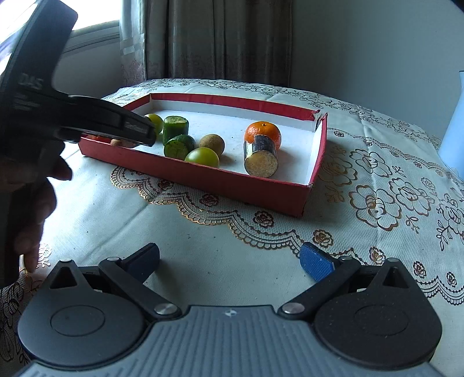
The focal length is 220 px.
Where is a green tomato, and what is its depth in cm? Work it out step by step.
Location: (203, 156)
Endpoints: (189, 152), (219, 159)
Apparent span = √((219 − 189)² + (159 − 152)²) = 31 px
Physical span ≈ 2.9 cm
Depth = focal length × physical span / apparent span = 220 × 2.9 / 31 = 20.6 cm
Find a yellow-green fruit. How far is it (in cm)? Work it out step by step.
Location: (213, 141)
Endpoints: (202, 137), (224, 148)
Apparent span = √((224 − 202)² + (148 − 137)²) = 25 px
Physical span ≈ 2.7 cm
Depth = focal length × physical span / apparent span = 220 × 2.7 / 25 = 23.8 cm
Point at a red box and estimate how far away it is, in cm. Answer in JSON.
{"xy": [287, 198], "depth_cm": 17.1}
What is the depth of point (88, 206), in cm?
18.9
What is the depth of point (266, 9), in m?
0.816
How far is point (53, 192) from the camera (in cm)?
11.7
